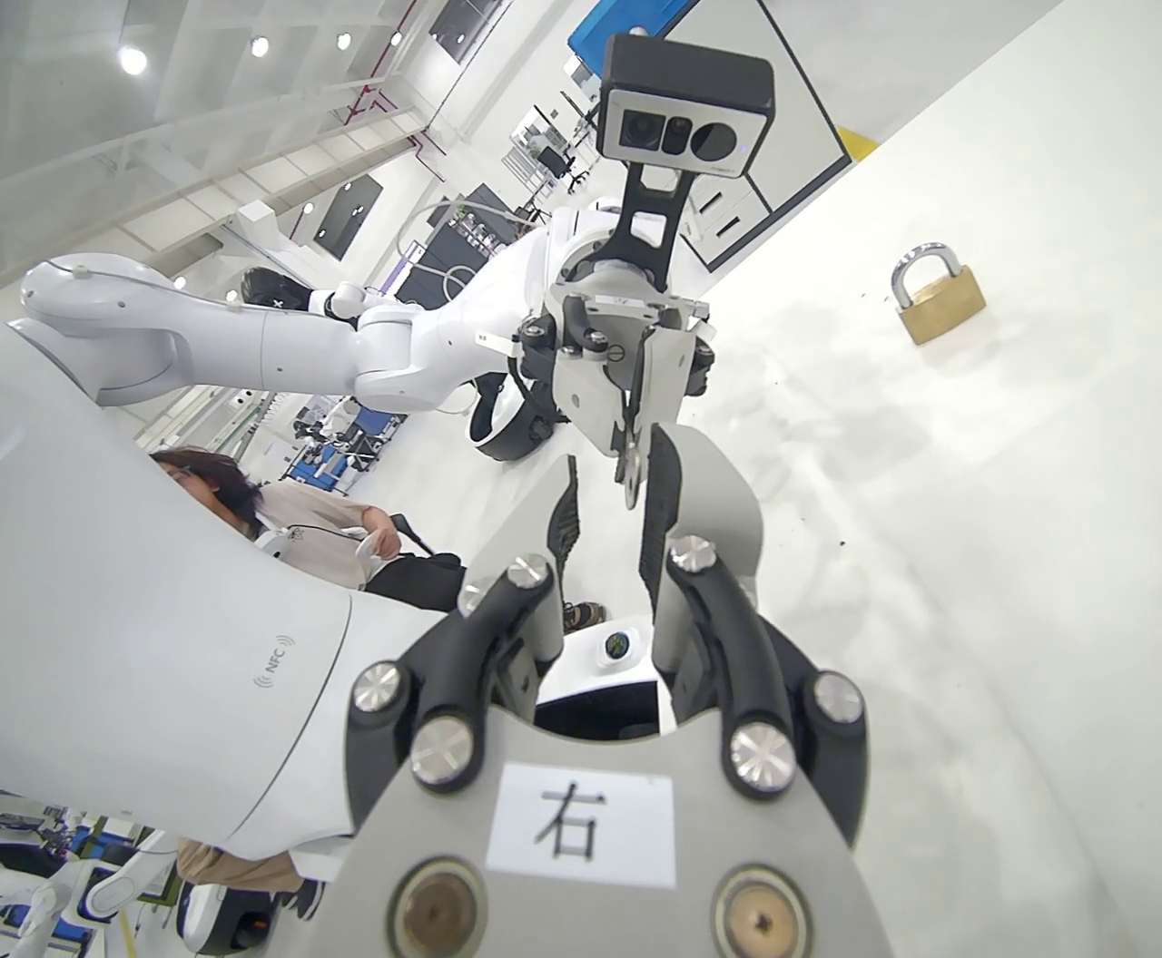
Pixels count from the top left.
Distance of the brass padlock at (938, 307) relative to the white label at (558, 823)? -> Roughly 33.9 centimetres.
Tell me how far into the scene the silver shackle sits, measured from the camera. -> Its depth is about 25.4 centimetres.
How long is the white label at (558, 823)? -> Roughly 2.2 centimetres.
